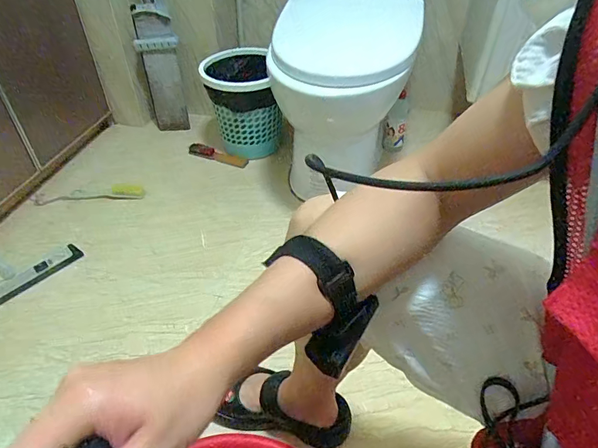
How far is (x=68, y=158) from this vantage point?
1.220 meters

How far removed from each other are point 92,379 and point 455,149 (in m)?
0.280

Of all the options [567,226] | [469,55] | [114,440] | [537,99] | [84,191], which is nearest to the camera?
[114,440]

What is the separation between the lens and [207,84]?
1102 mm

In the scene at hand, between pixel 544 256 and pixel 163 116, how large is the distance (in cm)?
129.8

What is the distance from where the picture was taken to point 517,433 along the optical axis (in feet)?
1.256

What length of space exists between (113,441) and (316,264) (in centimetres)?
15.7

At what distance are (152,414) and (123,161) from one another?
121.5cm

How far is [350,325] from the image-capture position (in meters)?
0.311

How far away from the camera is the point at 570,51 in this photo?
0.226 metres

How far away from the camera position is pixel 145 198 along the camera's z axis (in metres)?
1.162

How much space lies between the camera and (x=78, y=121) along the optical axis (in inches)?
52.32

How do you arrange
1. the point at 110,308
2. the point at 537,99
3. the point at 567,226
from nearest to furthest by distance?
the point at 537,99 → the point at 567,226 → the point at 110,308

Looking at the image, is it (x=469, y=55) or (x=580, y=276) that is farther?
(x=469, y=55)

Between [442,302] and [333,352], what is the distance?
0.116 meters

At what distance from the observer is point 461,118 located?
315 mm

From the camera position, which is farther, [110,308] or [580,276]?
[110,308]

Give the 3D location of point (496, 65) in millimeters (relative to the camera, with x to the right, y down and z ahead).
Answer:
(442, -358, 948)

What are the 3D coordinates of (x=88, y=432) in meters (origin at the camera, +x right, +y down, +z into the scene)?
(-0.102, 0.101, 0.194)

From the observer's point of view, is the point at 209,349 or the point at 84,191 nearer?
the point at 209,349

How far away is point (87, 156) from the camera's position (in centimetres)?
123.7

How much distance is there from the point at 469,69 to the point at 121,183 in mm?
1137

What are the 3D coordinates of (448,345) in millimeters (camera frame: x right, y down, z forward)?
(132, 108, 373)
